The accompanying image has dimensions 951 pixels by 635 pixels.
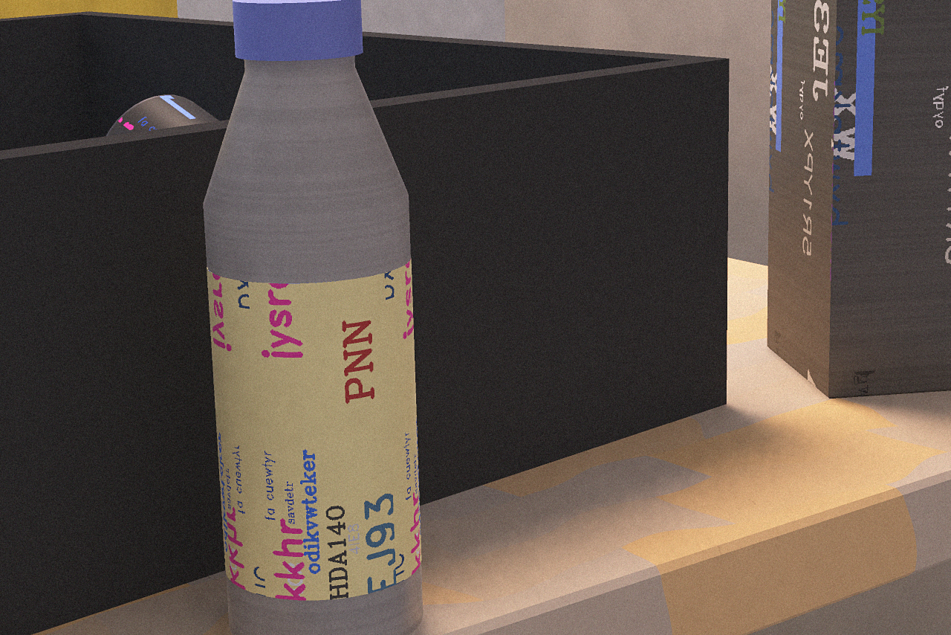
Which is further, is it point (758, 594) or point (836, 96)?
point (836, 96)

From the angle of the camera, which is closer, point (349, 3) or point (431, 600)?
point (349, 3)

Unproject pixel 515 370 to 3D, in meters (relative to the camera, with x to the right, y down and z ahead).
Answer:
(0.012, 0.016, 0.567)

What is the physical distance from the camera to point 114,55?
2.840 ft

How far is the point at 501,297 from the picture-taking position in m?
0.558

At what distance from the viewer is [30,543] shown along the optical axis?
0.458 metres

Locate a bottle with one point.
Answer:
[312, 337]

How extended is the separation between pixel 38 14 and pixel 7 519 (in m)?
0.850

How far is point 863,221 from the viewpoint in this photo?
631 mm

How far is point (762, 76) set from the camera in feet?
3.153

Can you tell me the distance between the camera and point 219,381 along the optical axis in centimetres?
44.1

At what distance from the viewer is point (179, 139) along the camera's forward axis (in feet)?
1.540

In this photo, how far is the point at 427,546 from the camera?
0.516 m

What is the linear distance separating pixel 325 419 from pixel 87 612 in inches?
3.67

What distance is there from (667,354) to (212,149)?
0.200 m

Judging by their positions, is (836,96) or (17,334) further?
(836,96)

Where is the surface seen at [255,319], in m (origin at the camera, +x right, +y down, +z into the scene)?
(-0.051, 0.000, 0.427)

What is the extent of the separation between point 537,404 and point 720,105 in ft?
0.401
